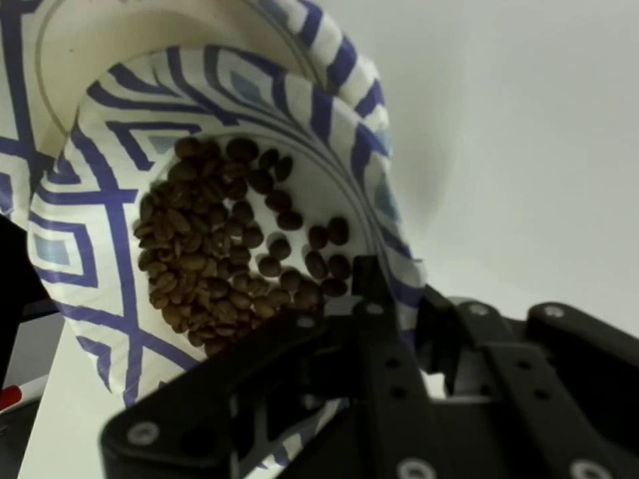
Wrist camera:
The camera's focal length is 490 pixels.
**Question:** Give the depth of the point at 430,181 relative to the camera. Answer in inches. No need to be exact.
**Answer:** ~7 inches

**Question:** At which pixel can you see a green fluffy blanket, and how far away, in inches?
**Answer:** Not found

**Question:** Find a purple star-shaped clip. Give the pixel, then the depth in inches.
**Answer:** Can't see any purple star-shaped clip

